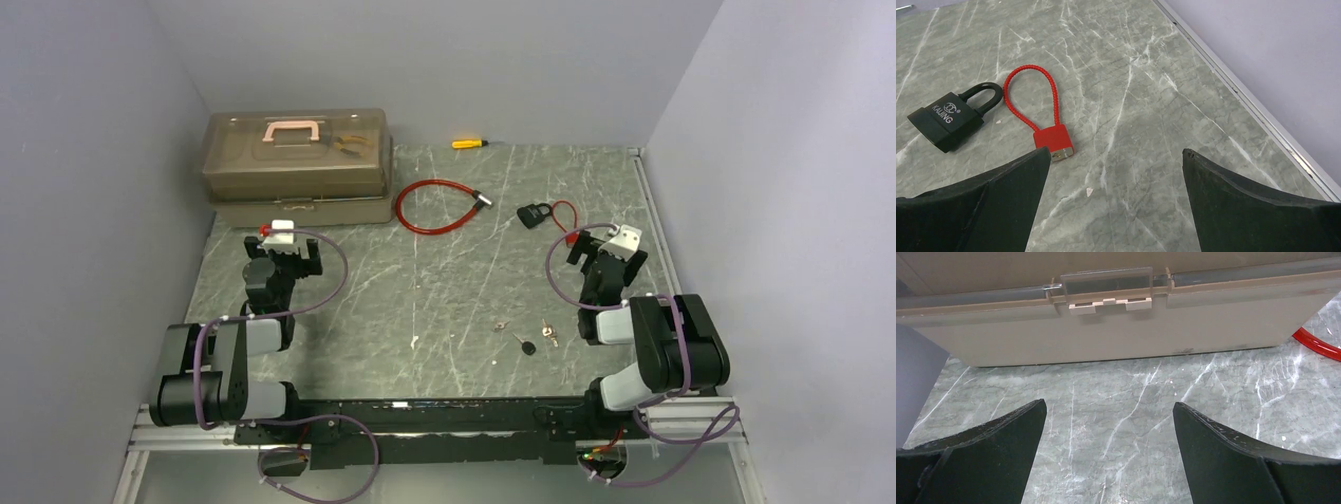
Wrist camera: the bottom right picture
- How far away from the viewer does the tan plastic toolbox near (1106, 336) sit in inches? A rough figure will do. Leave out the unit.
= 9
